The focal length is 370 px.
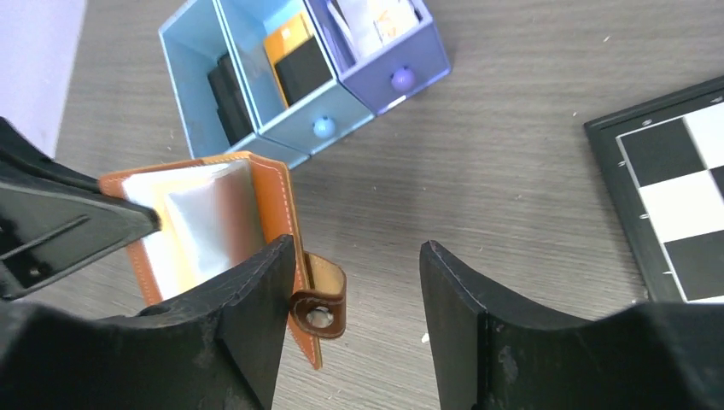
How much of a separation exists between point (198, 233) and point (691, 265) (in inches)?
11.28

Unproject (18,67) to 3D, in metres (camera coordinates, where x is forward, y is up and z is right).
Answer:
(0.541, 0.205, -0.511)

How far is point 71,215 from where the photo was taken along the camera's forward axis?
0.202 meters

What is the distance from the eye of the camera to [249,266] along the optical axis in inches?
4.37

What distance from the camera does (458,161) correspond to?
299 mm

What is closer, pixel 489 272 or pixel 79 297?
pixel 489 272

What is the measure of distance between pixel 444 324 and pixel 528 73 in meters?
0.247

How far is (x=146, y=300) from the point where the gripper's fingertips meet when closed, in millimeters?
157

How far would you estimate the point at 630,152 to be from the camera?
9.20 inches

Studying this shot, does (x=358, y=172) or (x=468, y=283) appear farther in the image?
(x=358, y=172)

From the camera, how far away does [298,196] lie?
0.357 m

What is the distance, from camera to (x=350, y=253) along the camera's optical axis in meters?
0.328

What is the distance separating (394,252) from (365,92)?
0.132 metres

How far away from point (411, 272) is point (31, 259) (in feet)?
0.813

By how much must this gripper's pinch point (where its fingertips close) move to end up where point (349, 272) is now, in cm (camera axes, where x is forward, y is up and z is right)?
(17.7, -4.2, -1.0)

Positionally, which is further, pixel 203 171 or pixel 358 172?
pixel 358 172

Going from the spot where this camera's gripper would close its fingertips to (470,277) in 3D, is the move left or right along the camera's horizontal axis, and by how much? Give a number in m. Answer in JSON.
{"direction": "right", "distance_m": 0.032}

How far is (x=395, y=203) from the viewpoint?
1.037ft

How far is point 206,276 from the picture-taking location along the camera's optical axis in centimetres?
21.5

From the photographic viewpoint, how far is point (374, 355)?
1.011ft

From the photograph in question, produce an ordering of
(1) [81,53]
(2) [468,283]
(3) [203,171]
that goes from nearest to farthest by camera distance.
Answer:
(2) [468,283] → (3) [203,171] → (1) [81,53]

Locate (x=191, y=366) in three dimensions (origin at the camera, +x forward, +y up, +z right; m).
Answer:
(0.061, -0.027, -0.029)

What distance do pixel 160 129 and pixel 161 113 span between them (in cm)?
2.1

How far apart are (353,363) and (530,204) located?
195 millimetres

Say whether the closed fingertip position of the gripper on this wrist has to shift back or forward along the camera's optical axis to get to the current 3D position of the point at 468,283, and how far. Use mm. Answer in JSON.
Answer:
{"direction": "back", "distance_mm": 52}

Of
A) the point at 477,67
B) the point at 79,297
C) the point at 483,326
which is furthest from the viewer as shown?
the point at 79,297

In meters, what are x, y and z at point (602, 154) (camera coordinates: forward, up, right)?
(0.240, 0.034, 0.156)
